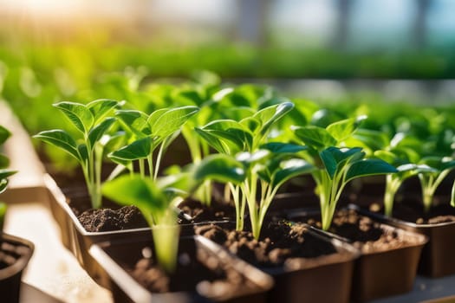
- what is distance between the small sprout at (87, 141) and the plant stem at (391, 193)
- The vector from the small sprout at (87, 141) to the plant stem at (391, 193) has a length of 0.174 m.
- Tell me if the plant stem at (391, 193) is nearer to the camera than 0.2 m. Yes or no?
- No
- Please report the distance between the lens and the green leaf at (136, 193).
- From where the picture was taken, the green leaf at (136, 193) is about 0.323 m away.
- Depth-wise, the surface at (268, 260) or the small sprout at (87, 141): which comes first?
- Comparing the surface at (268, 260) with the small sprout at (87, 141), the nearer to the camera is the surface at (268, 260).
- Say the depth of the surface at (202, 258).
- Measured from the camera, the surface at (202, 258) is 0.368 m away.
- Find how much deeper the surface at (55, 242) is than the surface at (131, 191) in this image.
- The surface at (55, 242) sits deeper in the scene than the surface at (131, 191), by 0.161 m.
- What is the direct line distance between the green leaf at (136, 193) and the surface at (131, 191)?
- The estimated distance from the surface at (131, 191) to the green leaf at (136, 193) is 0.002 m.
